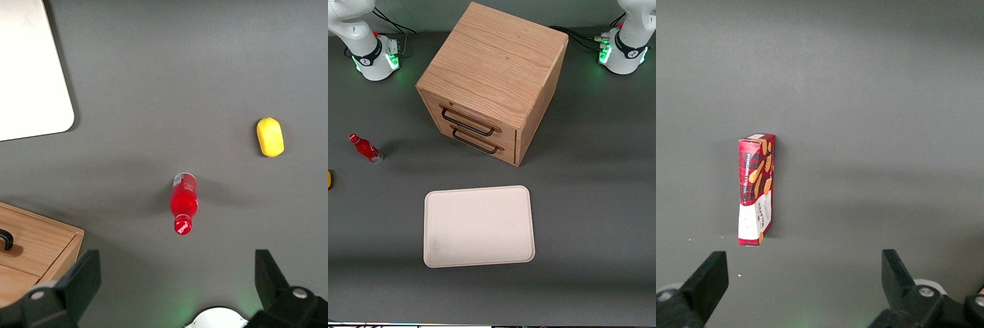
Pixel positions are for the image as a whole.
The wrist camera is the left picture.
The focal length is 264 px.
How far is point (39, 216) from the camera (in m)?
0.61
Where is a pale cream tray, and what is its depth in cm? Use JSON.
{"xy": [10, 76], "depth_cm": 51.6}
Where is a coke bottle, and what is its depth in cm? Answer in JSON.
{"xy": [184, 202], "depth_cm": 46.0}
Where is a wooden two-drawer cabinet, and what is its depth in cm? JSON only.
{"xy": [18, 246], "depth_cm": 50.2}
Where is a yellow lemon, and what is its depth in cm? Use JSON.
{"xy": [270, 137], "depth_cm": 51.4}
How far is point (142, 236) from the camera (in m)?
0.63
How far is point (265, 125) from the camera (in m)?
0.52
